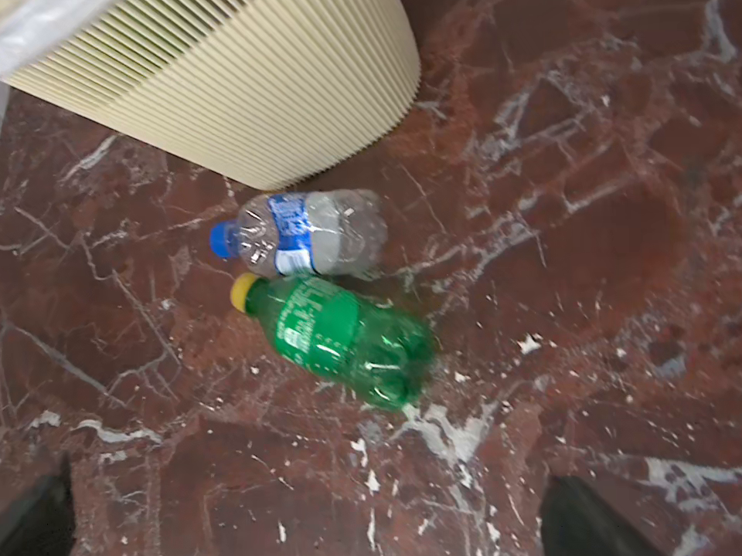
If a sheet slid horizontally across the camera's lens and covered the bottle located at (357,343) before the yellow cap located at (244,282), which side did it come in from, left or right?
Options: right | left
right
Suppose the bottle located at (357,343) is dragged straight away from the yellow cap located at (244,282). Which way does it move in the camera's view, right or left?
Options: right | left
right
